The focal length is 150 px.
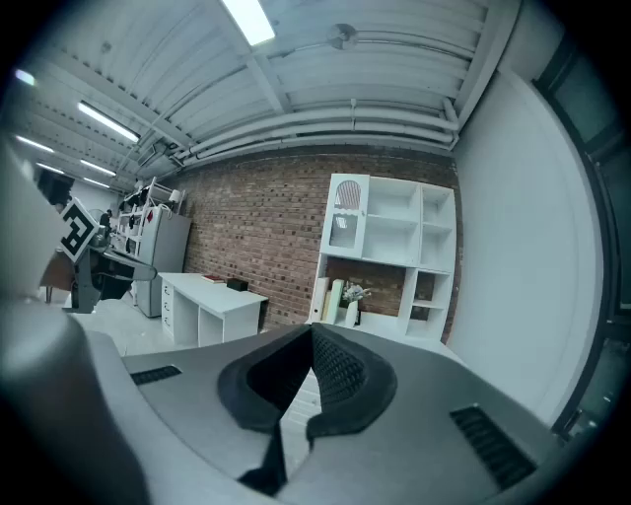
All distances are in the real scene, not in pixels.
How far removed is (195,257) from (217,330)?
4.133ft

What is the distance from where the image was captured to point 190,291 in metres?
1.090

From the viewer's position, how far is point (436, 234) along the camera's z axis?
103.6 cm

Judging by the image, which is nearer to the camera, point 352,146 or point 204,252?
point 352,146

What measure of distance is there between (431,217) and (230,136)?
2.363 m

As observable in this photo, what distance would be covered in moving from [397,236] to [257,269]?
1.414 metres

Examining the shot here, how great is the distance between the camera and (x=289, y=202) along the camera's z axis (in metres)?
1.551

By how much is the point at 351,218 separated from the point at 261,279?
1091mm

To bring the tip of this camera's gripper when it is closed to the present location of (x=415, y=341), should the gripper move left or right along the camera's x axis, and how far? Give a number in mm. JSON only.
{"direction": "right", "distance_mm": 698}

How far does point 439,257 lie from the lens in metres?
0.997

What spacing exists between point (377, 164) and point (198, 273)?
2.559 m

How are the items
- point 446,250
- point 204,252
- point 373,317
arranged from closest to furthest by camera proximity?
1. point 446,250
2. point 373,317
3. point 204,252

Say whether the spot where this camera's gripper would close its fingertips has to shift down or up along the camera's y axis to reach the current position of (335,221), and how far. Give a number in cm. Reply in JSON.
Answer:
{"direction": "up", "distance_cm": 26.2}

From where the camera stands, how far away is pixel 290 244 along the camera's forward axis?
1489 mm

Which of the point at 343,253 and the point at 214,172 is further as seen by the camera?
the point at 214,172

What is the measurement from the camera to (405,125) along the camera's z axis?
1032 mm

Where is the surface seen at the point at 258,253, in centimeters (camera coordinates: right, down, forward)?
(-59.1, 4.6, 156.5)

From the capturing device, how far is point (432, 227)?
0.942 m

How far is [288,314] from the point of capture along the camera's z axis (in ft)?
4.626

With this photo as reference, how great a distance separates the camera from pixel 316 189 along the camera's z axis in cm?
149.3

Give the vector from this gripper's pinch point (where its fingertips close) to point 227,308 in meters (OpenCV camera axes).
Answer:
(-0.633, 0.382, 0.876)

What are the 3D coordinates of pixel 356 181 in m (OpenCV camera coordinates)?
(0.331, -0.523, 1.073)

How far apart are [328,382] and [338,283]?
3.198ft

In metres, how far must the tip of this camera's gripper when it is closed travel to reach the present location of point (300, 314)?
1.402

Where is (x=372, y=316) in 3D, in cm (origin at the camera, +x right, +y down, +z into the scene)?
(50.8, 57.5, 118.3)

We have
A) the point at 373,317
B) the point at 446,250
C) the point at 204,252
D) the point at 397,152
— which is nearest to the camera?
the point at 446,250

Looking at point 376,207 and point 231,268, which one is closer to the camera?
point 376,207
